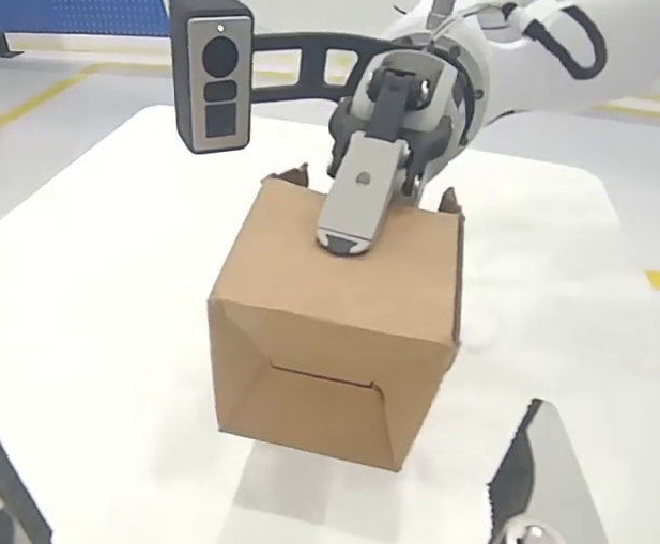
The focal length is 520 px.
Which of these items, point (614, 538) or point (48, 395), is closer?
point (614, 538)

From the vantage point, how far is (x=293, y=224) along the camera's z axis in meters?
0.20

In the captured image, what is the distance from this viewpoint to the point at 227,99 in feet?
0.90

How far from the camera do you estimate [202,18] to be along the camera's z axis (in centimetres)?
24.8

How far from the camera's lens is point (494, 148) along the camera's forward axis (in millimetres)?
2453

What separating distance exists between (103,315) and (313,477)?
0.671 feet

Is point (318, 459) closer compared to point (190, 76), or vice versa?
point (190, 76)

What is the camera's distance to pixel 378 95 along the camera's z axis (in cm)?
22.1

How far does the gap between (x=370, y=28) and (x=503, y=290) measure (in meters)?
2.81

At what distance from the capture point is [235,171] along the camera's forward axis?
59.2 centimetres

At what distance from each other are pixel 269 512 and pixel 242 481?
0.080 feet

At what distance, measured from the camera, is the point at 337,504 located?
26.4 centimetres

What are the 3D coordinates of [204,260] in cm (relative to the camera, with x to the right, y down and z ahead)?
(-10.8, -1.1, 44.3)

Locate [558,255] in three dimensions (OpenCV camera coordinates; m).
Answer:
(0.215, -0.013, 0.522)

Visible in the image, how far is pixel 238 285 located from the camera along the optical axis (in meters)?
0.17

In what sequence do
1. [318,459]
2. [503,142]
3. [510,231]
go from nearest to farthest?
[318,459] < [510,231] < [503,142]

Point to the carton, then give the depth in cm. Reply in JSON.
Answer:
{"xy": [349, 285], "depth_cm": 17.9}

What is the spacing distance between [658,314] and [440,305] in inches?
14.59
